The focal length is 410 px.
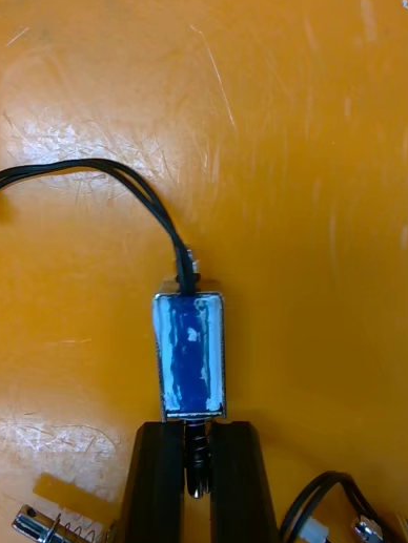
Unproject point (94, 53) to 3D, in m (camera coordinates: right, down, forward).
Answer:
(-0.027, -0.053, 0.096)

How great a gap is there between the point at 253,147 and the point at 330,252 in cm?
3.2

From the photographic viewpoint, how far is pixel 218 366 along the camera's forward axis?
97 mm

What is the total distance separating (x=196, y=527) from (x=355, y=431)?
51 millimetres

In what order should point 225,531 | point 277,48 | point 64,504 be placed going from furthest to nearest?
point 64,504, point 277,48, point 225,531

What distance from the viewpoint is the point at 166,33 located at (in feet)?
0.311

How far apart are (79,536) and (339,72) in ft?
0.443

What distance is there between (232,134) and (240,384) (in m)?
0.063

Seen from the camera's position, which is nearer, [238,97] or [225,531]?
[225,531]

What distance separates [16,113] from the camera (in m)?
0.099

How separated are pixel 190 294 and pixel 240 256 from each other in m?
0.017

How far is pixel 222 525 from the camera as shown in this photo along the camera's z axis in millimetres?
75

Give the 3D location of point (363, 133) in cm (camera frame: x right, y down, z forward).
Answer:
(3.8, -3.3, 9.7)

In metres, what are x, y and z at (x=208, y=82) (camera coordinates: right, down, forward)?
(0.001, -0.046, 0.097)

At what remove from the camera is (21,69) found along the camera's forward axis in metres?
0.098

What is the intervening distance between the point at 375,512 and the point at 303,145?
0.097 metres

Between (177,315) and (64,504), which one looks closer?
(177,315)

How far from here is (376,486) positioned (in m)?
0.112

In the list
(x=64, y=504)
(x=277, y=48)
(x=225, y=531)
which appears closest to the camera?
(x=225, y=531)

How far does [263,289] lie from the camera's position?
4.13 inches

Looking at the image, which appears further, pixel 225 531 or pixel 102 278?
pixel 102 278

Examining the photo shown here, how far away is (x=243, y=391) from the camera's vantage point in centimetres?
11.0

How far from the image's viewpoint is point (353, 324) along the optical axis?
0.105 meters
